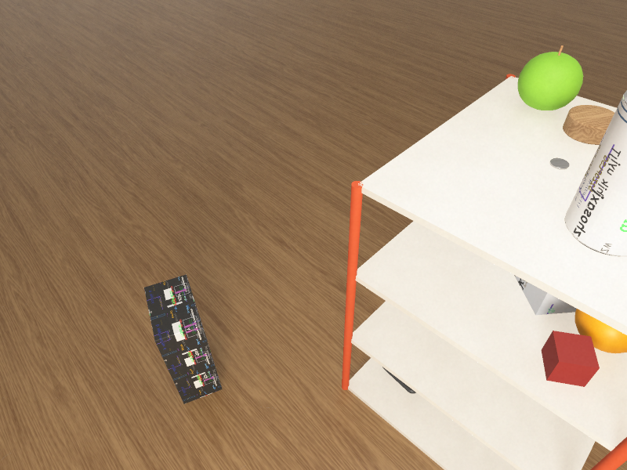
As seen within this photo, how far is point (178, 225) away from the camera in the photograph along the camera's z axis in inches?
39.68

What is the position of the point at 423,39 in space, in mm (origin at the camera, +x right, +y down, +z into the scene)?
(432, -767, 1773)

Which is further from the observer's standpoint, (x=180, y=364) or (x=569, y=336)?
(x=180, y=364)

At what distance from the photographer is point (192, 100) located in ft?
4.720

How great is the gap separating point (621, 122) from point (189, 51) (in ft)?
5.560

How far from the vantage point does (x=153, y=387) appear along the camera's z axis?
0.728 metres

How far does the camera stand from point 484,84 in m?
1.480

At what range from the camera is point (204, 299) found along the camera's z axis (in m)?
0.856

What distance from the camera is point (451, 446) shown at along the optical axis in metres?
0.645

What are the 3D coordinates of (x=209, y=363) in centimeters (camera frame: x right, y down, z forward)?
(-15.3, 19.0, 66.5)

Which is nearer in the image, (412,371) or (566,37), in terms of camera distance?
(412,371)

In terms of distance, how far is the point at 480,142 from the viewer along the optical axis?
493 millimetres

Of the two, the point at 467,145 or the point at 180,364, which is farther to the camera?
the point at 180,364

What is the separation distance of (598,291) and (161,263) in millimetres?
786

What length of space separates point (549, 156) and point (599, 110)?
3.65 inches

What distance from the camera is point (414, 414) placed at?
67.9 centimetres

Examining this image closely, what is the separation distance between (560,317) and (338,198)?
2.109 feet
